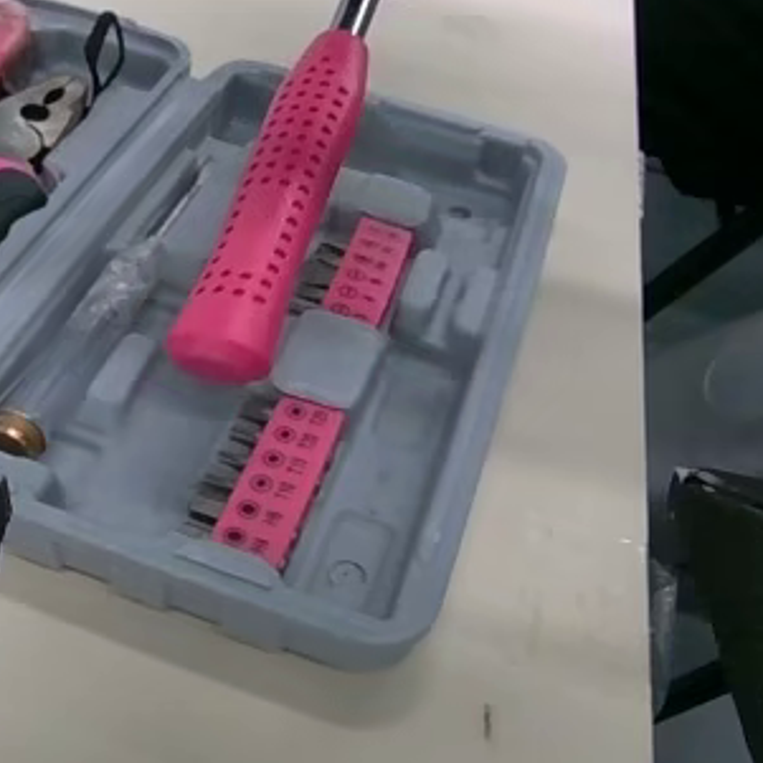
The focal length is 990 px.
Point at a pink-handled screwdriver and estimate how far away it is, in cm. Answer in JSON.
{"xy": [226, 330], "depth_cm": 19.9}
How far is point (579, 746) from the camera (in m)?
0.197
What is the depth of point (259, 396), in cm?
23.6
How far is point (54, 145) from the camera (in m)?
0.298
